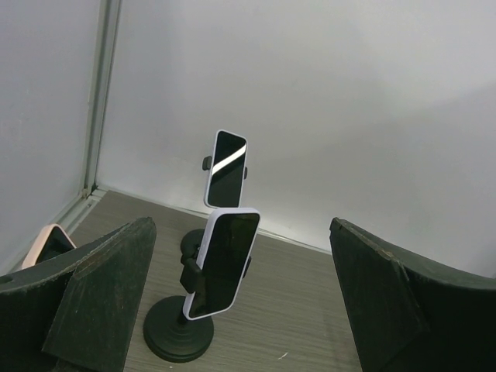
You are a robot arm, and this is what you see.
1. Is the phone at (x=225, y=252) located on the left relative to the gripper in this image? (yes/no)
yes
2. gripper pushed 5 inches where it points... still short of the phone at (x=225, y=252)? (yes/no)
no
